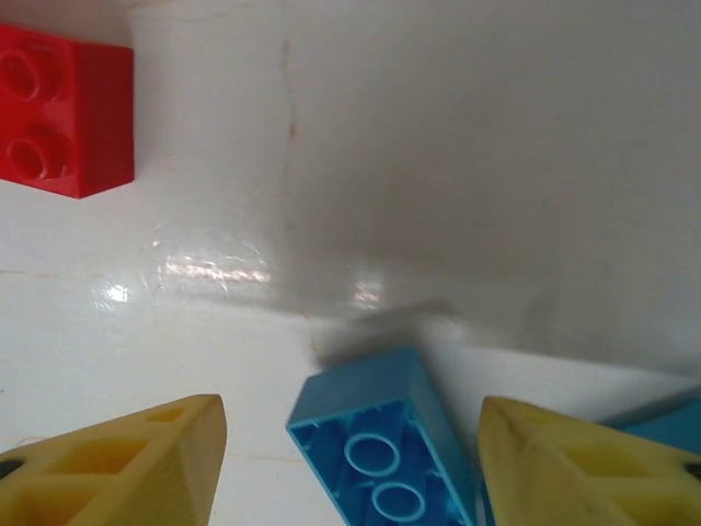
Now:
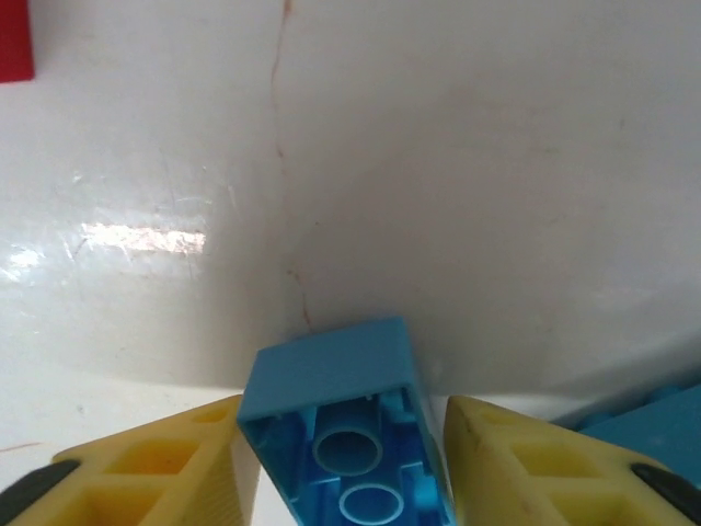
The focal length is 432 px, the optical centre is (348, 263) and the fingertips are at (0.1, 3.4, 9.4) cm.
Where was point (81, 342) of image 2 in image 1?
[154, 359]
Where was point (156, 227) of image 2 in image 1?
[208, 277]
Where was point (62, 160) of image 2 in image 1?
[147, 231]
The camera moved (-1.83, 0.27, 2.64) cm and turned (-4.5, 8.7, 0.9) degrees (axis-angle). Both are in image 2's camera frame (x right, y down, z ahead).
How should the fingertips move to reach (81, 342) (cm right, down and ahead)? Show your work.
Match in image 1: (154, 359)
Lens distortion: small
Without the rotation = (154, 359) rotated by (4.5, -8.7, -0.9) degrees = (74, 334)
Disparity in y = 334 - 342 = -8 px, too small to triangulate
Depth by eye ~ 9.7 cm
Right of the camera = (x - centre x) * depth / focal length = (81 - 348) * 9.7 / 432 = -6.0 cm
Down from the camera = (y - centre y) * depth / focal length = (342 - 263) * 9.7 / 432 = 1.8 cm
From the fingertips = (right, down, depth) - fingertips = (-6.0, 1.8, 9.7) - (0.1, 3.4, 9.4) = (-6.1, -1.6, 0.3) cm
If I closed now, would that point be between the fingertips? no
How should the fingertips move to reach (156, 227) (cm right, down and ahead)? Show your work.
Match in image 1: (208, 277)
Lens distortion: small
Without the rotation = (208, 277) rotated by (4.5, -8.7, -0.9) degrees = (131, 246)
Disparity in x = 131 - 156 = -25 px
Pixels from centre = 131 - 348 = -217 px
Depth = (focal length * move right - pixels from centre * move ahead) / disparity = (432 * (-1.83) - (-217) * 2.64) / (-25) = (-790.56 - (-572.88)) / (-25) = -217.68 / (-25) = 8.7 cm
Right of the camera = (x - centre x) * depth / focal length = (156 - 348) * 8.7 / 432 = -3.9 cm
Down from the camera = (y - centre y) * depth / focal length = (227 - 263) * 8.7 / 432 = -0.7 cm
From the fingertips = (right, down, depth) - fingertips = (-3.9, -0.7, 8.7) - (0.1, 3.4, 9.4) = (-4.0, -4.1, -0.7) cm
If I closed now, would that point be between the fingertips? no
